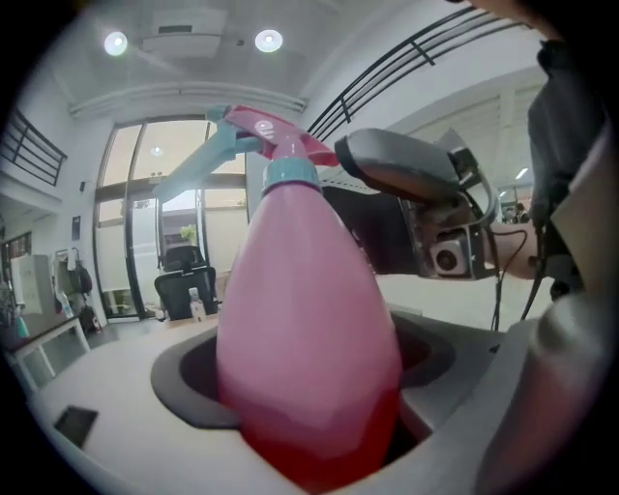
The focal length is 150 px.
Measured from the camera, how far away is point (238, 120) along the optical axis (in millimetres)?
92

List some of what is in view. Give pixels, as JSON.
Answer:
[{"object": "teal collar", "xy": [289, 172]}]

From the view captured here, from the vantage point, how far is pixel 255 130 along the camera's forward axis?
0.320 ft
